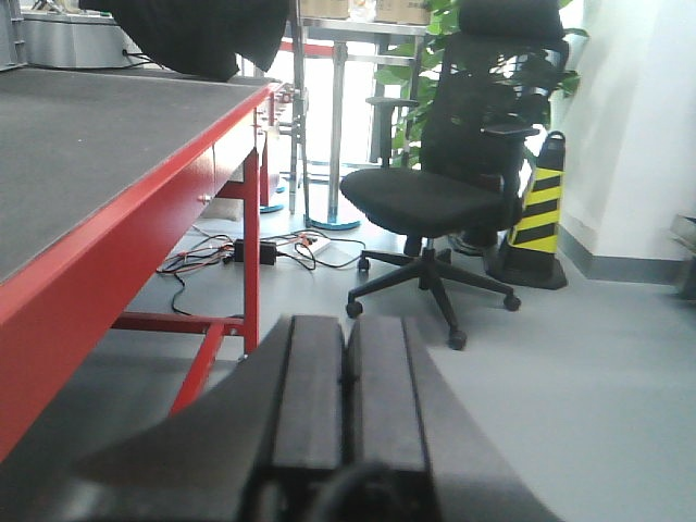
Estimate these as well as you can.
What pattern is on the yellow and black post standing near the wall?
Stripes
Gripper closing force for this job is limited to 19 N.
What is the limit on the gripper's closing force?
The closing force is limited to 19 N.
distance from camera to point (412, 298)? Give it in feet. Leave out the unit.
6.7
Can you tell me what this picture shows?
A workspace with a red-framed workbench on the left, a black office chair on wheels, cables on the floor and a yellow and black post by a white wall, seen past the gripper in the foreground.
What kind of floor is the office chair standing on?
It stands on a smooth grey floor.
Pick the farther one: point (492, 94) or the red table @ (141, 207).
point (492, 94)
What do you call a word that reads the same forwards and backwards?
A palindrome
